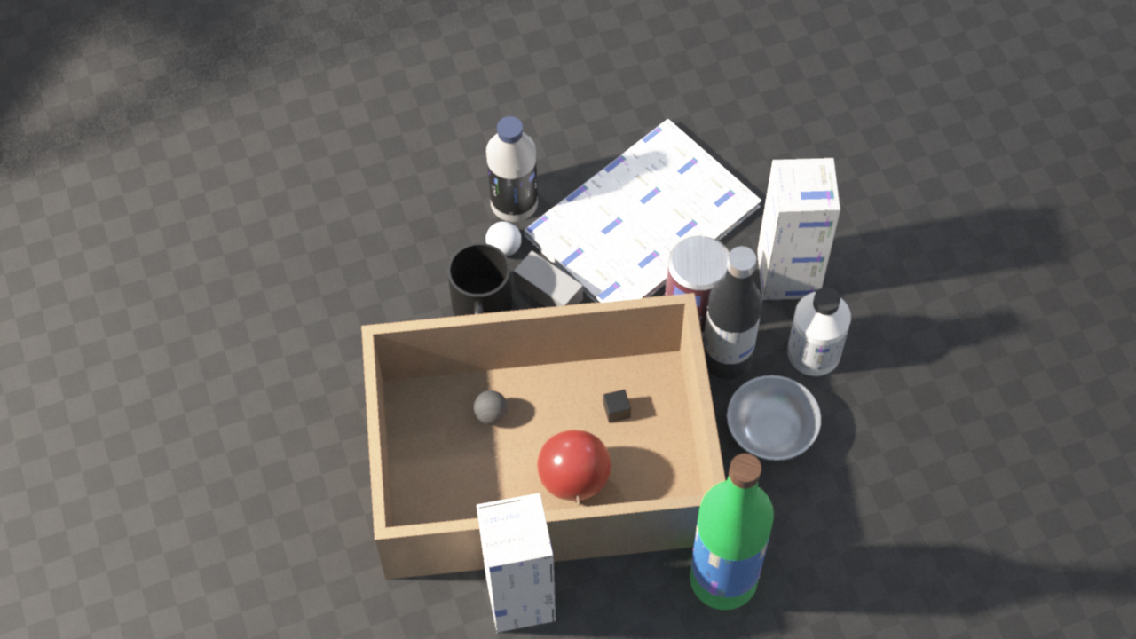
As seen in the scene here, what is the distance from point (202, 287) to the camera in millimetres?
2185

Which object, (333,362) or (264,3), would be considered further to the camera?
(264,3)

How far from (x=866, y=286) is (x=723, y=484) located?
46.7 cm

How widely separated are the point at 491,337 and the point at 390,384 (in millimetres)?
148

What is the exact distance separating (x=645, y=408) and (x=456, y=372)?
0.228m

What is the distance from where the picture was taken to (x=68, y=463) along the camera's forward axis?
2.072m

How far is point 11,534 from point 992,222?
1.233 m

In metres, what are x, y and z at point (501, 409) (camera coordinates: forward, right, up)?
(2.064, -0.076, -0.104)

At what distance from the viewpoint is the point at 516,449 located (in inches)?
81.66

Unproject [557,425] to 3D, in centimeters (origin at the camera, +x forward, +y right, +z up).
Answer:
(208.9, -1.2, -12.4)

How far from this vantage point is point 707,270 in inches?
81.29

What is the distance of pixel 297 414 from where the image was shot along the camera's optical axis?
2.101 metres

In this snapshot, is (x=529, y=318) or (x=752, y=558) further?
(x=529, y=318)

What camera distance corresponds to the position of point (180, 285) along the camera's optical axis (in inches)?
86.08

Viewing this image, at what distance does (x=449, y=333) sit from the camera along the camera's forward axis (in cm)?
203.3

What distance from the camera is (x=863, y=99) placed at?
231.4 cm
